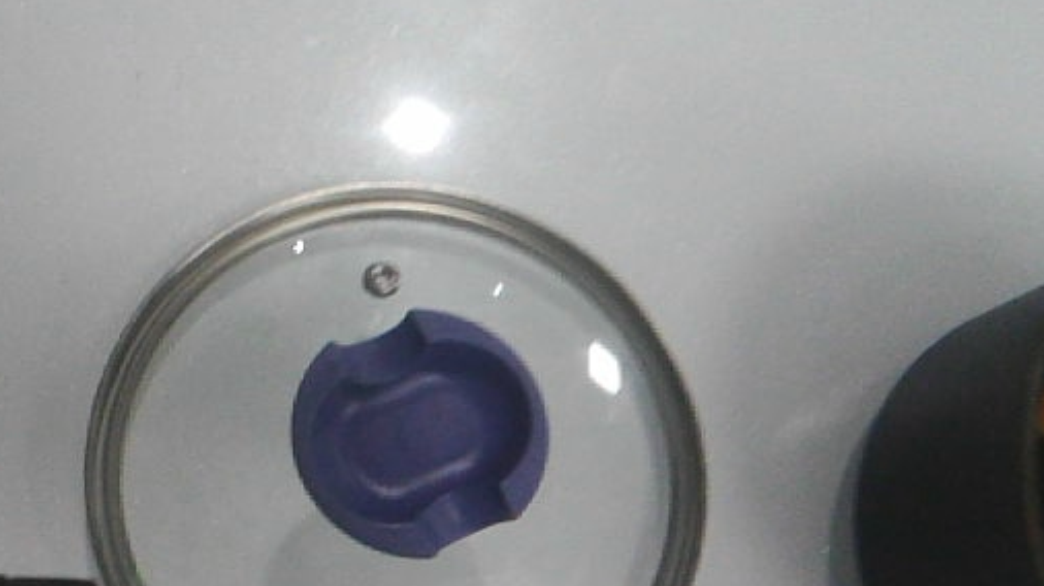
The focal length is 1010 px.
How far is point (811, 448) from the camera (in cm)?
31.4
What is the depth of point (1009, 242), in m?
0.340
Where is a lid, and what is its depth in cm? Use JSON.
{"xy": [395, 465], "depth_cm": 24.7}
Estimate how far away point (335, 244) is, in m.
0.311
